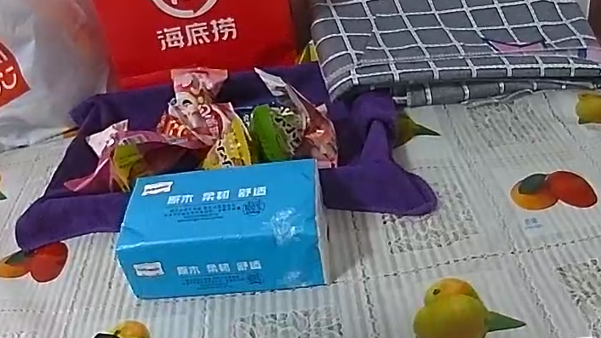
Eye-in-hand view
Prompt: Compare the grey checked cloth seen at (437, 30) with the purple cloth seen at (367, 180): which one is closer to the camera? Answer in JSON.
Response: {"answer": "purple cloth"}

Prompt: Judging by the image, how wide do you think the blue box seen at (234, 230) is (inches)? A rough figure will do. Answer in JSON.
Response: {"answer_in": 4}

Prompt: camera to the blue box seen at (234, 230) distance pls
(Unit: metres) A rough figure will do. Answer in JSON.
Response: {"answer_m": 0.37}

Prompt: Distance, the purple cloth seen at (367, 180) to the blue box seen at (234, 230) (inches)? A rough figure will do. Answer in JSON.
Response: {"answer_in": 5}

